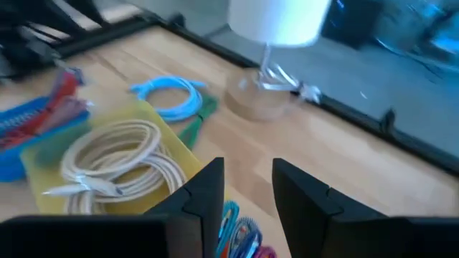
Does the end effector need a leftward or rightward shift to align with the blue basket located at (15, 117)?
left
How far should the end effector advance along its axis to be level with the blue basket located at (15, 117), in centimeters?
26.3 centimeters
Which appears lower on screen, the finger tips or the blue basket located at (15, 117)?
the finger tips
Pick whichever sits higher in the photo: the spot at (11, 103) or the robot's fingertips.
the spot at (11, 103)
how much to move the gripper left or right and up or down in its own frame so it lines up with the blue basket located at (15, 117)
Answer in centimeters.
35.8 centimeters left, then 5.9 centimeters down
